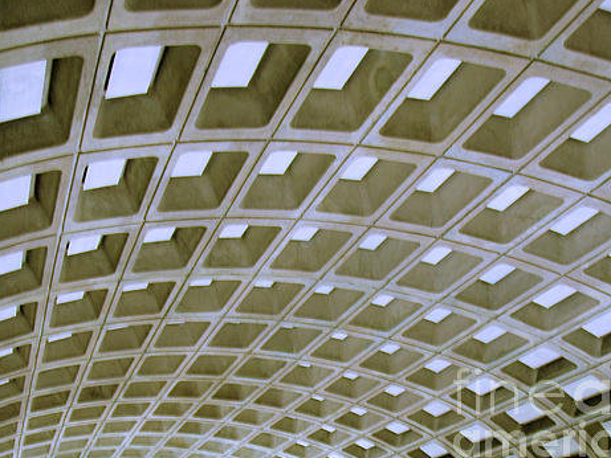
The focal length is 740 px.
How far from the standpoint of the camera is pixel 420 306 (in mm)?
26546

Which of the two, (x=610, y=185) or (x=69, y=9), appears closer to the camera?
(x=69, y=9)

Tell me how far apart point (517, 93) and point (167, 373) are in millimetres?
19527

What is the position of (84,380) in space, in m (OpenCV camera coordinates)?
(-8.99, 6.17, 29.85)

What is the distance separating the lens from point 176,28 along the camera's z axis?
1316cm

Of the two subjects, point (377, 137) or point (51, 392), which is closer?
point (377, 137)

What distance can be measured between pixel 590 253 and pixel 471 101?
328 inches

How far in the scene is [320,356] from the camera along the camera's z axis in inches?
1207

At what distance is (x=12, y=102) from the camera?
48.0ft

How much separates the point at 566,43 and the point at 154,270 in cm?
1329

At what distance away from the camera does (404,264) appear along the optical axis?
2375 centimetres

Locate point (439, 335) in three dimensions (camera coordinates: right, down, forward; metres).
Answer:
(5.27, 4.20, 29.05)

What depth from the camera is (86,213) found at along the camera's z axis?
18.7 metres

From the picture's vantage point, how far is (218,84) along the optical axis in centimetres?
1625

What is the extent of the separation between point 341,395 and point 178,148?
21038 mm

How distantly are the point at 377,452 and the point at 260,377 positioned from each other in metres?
12.4

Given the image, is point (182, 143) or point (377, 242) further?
point (377, 242)

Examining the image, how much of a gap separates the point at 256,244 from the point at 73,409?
15735 mm

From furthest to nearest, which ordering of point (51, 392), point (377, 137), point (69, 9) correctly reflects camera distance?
point (51, 392) > point (377, 137) > point (69, 9)

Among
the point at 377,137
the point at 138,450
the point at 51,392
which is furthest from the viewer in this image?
the point at 138,450

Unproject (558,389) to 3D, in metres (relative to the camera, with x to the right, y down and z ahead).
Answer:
(10.76, 6.85, 31.39)

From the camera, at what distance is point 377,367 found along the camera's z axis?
31.9 meters

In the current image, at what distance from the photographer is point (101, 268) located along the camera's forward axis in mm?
21860
